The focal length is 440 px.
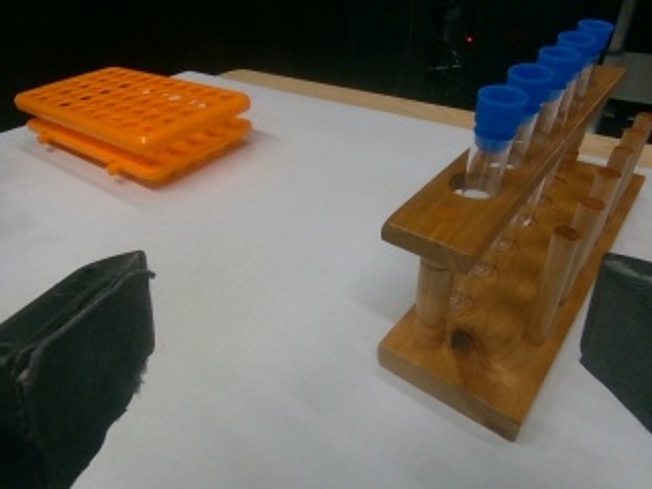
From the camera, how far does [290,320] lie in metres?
0.244

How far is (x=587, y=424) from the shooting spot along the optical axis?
0.608 ft

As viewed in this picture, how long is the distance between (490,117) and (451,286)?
6.8cm

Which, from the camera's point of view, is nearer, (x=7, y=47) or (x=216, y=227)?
(x=216, y=227)

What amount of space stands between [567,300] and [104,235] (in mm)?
304

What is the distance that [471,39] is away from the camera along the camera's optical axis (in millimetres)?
1959

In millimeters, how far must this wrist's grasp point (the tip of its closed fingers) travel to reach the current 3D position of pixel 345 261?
170

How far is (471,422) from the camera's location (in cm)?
19.0

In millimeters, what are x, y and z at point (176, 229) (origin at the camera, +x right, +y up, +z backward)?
(-110, 11, -325)

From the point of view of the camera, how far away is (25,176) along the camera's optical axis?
41.2 cm

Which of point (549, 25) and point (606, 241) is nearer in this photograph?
point (606, 241)

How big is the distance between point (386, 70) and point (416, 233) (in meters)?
1.550

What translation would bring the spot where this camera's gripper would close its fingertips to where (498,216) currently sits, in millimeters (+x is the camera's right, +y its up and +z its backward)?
(56, 17, -51)

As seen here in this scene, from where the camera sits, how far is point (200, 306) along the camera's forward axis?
258 mm

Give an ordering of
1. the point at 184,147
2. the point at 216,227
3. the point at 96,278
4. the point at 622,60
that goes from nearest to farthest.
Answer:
1. the point at 96,278
2. the point at 216,227
3. the point at 184,147
4. the point at 622,60

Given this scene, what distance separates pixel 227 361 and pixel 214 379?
0.012 metres

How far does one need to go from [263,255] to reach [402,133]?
0.716 feet

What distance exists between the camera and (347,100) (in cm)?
58.1

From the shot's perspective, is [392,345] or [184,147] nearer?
[392,345]

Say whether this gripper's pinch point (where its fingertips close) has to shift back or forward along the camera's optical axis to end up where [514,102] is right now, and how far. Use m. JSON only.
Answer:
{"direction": "forward", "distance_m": 0.044}

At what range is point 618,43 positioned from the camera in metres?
1.377

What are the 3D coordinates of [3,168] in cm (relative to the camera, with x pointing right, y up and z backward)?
(-32.0, 7.6, -43.1)

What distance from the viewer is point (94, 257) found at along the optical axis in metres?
0.301

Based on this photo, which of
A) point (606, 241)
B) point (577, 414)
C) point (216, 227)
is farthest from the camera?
point (216, 227)

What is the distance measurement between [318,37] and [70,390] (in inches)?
67.41

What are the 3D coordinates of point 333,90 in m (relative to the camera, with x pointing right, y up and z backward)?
(0.010, 0.214, -0.616)

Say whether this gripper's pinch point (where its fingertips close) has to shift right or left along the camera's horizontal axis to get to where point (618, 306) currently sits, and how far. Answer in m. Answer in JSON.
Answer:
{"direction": "right", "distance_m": 0.044}
